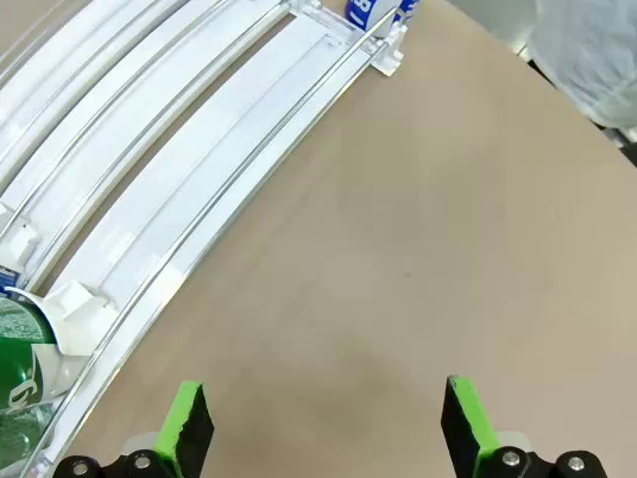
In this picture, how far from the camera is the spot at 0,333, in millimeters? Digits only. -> 128
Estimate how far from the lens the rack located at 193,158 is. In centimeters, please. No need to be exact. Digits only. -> 26
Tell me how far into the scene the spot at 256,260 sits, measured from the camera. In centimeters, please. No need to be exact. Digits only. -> 26
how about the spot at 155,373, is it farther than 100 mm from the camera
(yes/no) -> Yes.
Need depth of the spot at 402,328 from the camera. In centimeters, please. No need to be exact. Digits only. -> 26
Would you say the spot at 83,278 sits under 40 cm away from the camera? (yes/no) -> Yes.
